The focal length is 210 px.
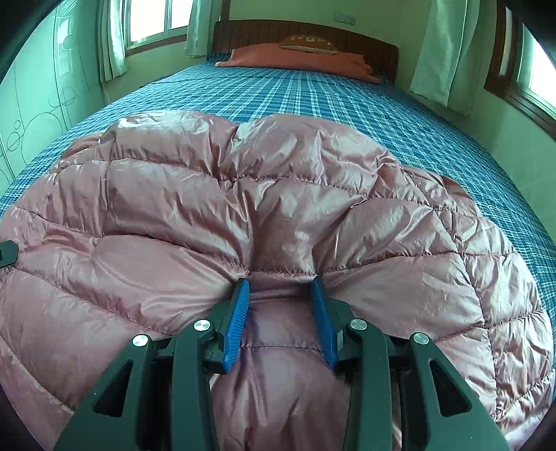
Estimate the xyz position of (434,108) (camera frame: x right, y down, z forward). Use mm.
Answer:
(820, -667, 770)

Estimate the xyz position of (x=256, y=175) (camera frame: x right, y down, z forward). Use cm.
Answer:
(-1.6, -4.1, 14.5)

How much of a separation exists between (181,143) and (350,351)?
0.168 m

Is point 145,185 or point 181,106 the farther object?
point 181,106

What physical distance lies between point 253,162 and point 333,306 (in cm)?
10.7

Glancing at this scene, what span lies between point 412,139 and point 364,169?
334mm

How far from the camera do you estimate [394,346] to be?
0.067 m

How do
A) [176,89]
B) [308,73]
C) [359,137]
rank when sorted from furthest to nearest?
[308,73], [176,89], [359,137]

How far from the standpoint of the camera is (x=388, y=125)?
0.395m

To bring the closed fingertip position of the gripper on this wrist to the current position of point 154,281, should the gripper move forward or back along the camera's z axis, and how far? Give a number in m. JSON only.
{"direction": "back", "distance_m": 0.023}

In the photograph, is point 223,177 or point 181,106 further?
point 181,106

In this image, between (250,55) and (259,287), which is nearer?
(259,287)

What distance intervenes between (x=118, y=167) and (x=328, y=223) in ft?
0.550

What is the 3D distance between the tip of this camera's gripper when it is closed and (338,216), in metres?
0.064

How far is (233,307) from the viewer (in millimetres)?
92

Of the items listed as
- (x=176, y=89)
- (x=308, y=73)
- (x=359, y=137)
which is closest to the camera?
(x=359, y=137)

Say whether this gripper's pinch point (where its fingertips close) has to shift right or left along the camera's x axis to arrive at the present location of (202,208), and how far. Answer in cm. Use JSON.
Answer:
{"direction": "left", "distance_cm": 5.1}

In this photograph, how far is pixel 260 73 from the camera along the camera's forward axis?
0.729m

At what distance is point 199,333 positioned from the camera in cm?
7.1

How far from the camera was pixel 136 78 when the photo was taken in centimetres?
130.0

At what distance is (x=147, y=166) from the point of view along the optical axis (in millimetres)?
134

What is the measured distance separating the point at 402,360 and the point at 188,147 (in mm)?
180

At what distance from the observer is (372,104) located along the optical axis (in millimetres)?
488

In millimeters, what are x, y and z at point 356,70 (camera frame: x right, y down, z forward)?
(445, -962, 929)

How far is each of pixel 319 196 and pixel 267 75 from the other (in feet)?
2.696

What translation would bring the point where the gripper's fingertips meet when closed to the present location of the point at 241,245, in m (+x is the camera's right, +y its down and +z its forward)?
(-0.025, -0.030, 0.003)

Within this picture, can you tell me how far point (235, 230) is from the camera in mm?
131
